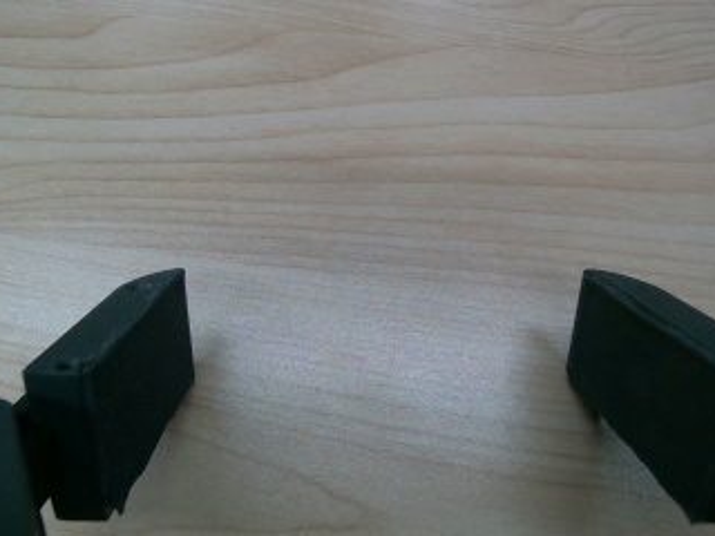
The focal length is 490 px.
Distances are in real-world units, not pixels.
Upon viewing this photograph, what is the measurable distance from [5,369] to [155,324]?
0.163 ft

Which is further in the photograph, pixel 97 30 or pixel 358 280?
pixel 97 30

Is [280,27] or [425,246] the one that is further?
[280,27]

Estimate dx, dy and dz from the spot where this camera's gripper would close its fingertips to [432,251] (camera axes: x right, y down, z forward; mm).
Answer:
(13, -13, 4)

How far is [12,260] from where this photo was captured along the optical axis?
112mm

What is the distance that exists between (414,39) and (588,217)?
0.258ft

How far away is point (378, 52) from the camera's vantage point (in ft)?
0.495

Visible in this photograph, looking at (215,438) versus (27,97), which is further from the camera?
(27,97)

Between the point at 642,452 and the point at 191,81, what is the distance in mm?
142

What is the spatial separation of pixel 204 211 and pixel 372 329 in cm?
5.2

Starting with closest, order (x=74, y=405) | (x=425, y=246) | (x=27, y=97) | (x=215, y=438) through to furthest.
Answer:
(x=74, y=405) < (x=215, y=438) < (x=425, y=246) < (x=27, y=97)

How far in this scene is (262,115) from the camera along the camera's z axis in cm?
13.6

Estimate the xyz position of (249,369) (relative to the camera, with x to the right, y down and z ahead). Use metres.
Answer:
(-0.023, 0.021, 0.101)

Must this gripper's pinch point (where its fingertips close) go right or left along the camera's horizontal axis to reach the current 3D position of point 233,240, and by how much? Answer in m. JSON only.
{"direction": "left", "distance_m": 0.035}

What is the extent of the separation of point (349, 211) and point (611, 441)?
7.5 cm

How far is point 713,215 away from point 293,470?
0.119 m

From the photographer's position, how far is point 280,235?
0.385 feet

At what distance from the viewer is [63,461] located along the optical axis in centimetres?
6.1

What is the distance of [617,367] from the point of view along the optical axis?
0.259 ft

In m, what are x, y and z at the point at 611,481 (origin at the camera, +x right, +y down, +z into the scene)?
(0.048, 0.041, 0.093)

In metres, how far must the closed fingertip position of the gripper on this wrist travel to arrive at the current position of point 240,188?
0.047

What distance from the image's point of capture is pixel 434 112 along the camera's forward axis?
0.456ft

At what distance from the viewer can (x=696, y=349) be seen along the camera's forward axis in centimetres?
6.4

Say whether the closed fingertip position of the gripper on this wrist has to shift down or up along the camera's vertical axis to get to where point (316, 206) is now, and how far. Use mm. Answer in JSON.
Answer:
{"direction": "up", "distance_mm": 24}

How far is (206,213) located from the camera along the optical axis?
12.0cm

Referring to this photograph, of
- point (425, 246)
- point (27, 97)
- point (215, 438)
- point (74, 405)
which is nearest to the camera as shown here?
point (74, 405)

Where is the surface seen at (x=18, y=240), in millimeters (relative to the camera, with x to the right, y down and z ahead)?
(-82, -7, 114)
